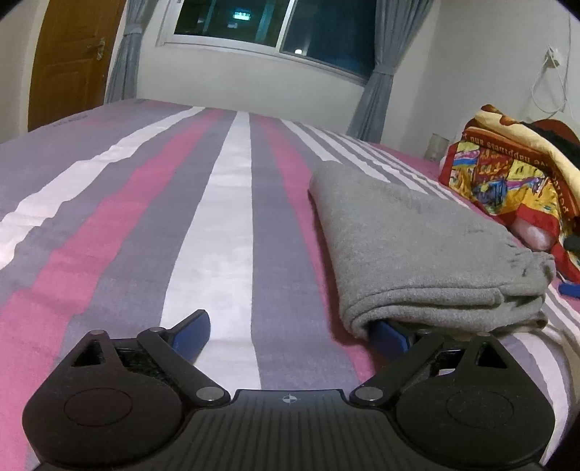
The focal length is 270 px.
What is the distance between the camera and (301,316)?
0.15 meters

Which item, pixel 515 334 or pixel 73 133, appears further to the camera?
pixel 73 133

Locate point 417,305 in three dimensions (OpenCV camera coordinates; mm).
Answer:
(63, 28, 121)

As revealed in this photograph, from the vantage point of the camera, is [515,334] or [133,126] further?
[133,126]

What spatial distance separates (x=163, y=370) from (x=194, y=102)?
1919 mm

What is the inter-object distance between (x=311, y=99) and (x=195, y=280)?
1.94 meters

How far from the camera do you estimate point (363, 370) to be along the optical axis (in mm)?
125

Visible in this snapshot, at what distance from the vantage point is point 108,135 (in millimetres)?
386

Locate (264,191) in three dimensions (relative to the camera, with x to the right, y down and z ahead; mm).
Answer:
(-28, -66, 305)

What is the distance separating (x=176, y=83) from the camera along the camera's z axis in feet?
4.83

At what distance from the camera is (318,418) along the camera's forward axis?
0.05 metres

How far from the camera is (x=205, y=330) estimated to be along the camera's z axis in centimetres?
11.9

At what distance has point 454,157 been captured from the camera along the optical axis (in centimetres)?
89.6

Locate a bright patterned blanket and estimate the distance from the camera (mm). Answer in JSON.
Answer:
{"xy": [508, 170], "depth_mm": 655}

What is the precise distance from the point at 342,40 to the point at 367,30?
0.801 ft

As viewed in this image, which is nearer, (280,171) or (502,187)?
(280,171)

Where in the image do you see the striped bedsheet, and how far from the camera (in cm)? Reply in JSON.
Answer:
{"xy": [218, 217], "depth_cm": 22.5}

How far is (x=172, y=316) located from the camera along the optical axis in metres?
0.12

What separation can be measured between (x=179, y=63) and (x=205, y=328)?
6.383ft
